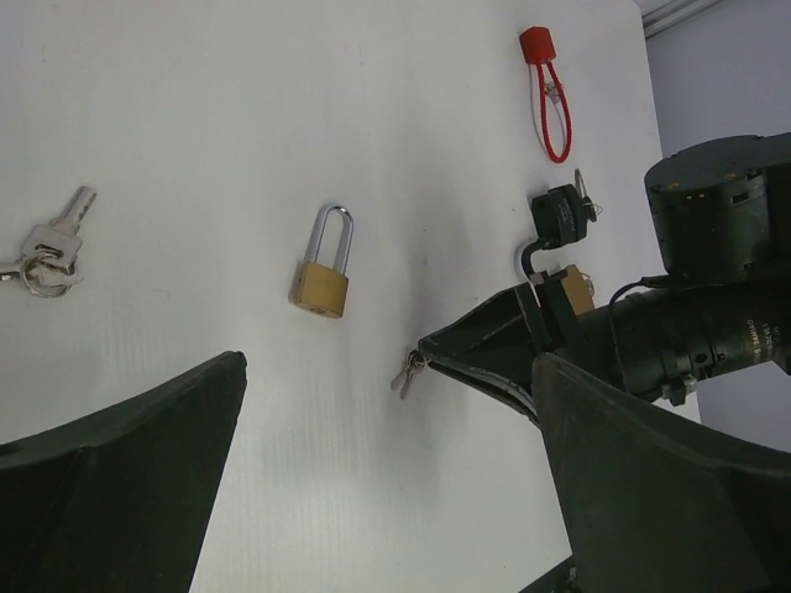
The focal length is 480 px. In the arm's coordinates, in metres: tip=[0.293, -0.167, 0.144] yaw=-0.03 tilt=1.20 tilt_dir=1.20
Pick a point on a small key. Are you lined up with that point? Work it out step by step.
Small key: pixel (56, 237)
Going straight down, the gripper lands at: (217, 376)
Offset right in the picture: about -0.078 m
Offset up in the picture: about 0.057 m
Picture right, in the arm's axes = (cos(yaw), sin(yaw)) = (cos(-0.03), sin(-0.03)) = (1.000, -0.030)
Picture up, in the arm's axes = (-sin(yaw), cos(yaw)) = (0.030, 1.000)
Move = offset right * picture right + offset up * picture up = -0.078 * (1.000, -0.030) + 0.057 * (0.030, 1.000) = (-0.076, 0.059) m
Target = tip + move = (0.293, -0.167) + (-0.076, 0.059) = (0.217, -0.108) m
Length of the move = sqrt((-0.076)^2 + 0.059^2) = 0.096 m
Lined up (within 0.02 m)? 0.096 >= 0.02, so no
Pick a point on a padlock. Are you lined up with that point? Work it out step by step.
Padlock: pixel (323, 287)
Going straight down, the gripper lands at: (217, 376)
Offset right in the picture: about 0.053 m
Offset up in the picture: about 0.054 m
Picture right, in the arm's axes = (cos(yaw), sin(yaw)) = (cos(-0.03), sin(-0.03)) = (1.000, -0.030)
Picture up, in the arm's axes = (-sin(yaw), cos(yaw)) = (0.030, 1.000)
Move = offset right * picture right + offset up * picture up = 0.053 * (1.000, -0.030) + 0.054 * (0.030, 1.000) = (0.055, 0.052) m
Target = tip + move = (0.293, -0.167) + (0.055, 0.052) = (0.348, -0.115) m
Length of the move = sqrt(0.055^2 + 0.052^2) = 0.076 m
Lined up (within 0.02 m)? 0.076 >= 0.02, so no
